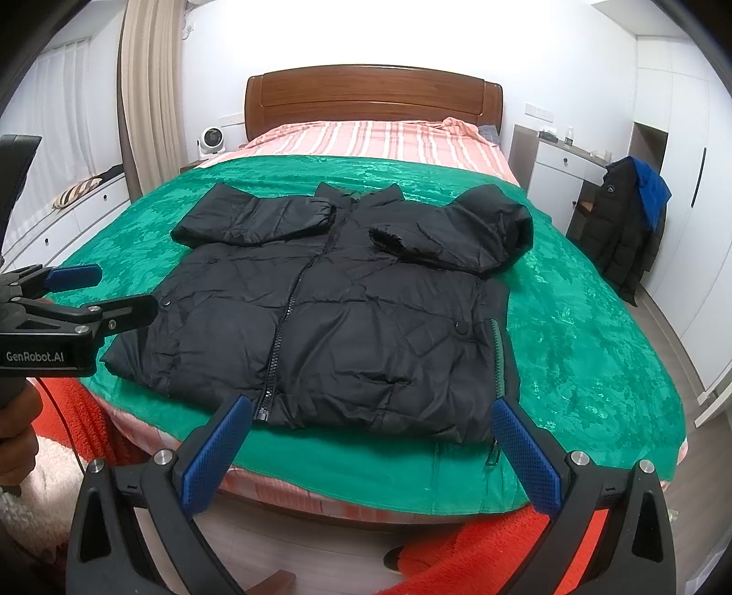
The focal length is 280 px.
**What's the distance from my viewpoint to the striped pink sheet at (374, 136)? Answer in feet.**
Looks like 4.2 feet.

**From the camera's point of view, which is nearer: the spot at (301, 107) or the point at (557, 160)?**
Going with the point at (557, 160).

**How do the wooden headboard at (371, 91) and the spot at (425, 273) compare, which is closer to the camera?**
The spot at (425, 273) is nearer.

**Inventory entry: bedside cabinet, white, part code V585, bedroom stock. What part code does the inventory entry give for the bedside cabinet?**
V585

**Please give distance of the point at (557, 160) from the wooden headboard at (371, 91). Answer in feet.**
~3.9 feet

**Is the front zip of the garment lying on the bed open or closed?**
The front zip is closed.

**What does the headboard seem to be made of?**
It seems to be made of brown wood.

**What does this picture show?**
A gripper is held in front of a bed in a bedroom, with a black puffer jacket laid out on a green cover.

